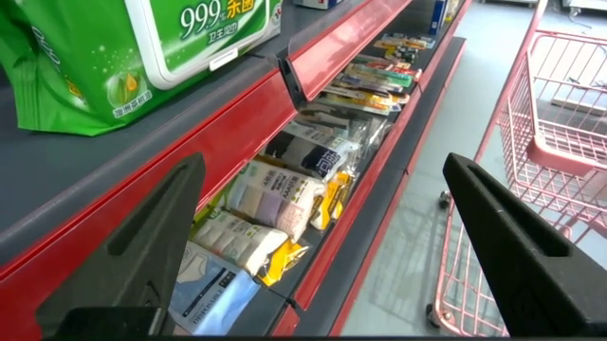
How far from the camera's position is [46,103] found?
0.533 ft

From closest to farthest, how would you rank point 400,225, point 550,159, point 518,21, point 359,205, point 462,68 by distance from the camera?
point 550,159 → point 359,205 → point 400,225 → point 462,68 → point 518,21

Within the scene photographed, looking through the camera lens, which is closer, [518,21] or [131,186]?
[131,186]

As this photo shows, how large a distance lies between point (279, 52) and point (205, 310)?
15.48 inches

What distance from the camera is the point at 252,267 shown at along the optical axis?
1.724ft

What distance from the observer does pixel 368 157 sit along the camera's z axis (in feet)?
2.543

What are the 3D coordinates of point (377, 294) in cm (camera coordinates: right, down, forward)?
(24.9, 38.4, 102.0)

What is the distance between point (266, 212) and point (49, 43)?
485mm

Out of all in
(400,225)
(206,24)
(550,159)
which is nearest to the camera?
(206,24)

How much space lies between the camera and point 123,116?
172mm

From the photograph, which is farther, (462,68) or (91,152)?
(462,68)

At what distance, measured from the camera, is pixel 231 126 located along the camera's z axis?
0.655 ft

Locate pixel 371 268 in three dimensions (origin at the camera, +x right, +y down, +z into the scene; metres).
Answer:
(0.240, 0.318, 1.081)

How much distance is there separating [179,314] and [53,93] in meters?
0.392

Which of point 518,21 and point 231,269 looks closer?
point 231,269

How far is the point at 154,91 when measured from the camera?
17.9 centimetres

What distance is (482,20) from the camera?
2894mm

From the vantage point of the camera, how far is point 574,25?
2682mm

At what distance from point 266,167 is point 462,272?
0.823m

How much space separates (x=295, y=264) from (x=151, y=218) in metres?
0.511

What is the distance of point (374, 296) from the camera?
1.014 metres

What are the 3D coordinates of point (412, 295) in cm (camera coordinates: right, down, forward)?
(36.2, 38.9, 102.4)

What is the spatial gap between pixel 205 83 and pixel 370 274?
0.990 meters
